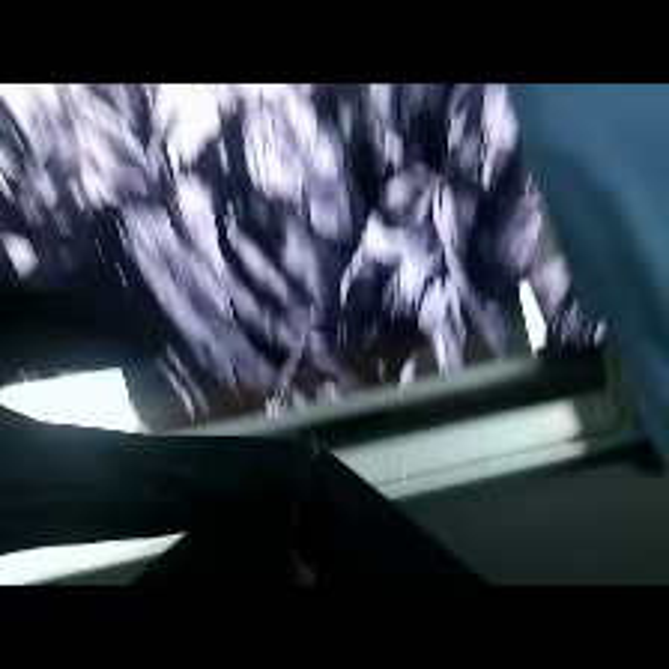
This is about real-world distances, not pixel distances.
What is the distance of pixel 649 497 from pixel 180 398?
0.35 meters

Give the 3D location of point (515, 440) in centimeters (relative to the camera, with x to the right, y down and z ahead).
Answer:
(16.6, 5.2, 50.9)

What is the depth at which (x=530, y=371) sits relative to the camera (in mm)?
510

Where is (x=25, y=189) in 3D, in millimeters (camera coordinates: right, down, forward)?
(-193, -132, 499)

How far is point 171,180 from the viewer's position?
50.6 centimetres

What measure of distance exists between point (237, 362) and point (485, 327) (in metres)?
0.19

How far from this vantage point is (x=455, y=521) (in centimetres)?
50.6

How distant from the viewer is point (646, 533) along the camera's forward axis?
513 millimetres

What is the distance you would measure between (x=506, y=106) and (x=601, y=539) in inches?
12.94

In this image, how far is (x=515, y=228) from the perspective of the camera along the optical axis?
50.8 cm

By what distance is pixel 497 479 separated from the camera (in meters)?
0.51

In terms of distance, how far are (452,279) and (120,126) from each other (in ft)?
0.88

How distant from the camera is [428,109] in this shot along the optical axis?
51.0 cm

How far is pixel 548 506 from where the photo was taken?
509 mm

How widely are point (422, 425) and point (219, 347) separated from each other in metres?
0.16

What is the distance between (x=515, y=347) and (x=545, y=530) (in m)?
0.14

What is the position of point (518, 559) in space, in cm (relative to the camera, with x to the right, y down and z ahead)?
(16.7, 14.0, 50.8)

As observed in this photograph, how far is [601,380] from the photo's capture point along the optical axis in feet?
1.67
